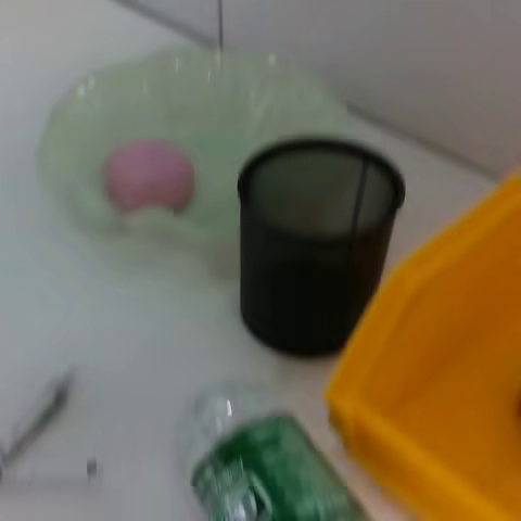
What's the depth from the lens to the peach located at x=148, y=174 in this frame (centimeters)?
Approximately 44.1 centimeters.
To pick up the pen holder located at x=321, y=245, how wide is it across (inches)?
About 3.0 inches, judging by the image.
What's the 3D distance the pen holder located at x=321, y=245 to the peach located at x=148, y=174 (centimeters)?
I'd say 16.7 centimeters.
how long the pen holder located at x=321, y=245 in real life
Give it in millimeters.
120 millimeters, roughly.
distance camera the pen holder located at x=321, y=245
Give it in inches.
Somewhere near 12.1 inches.
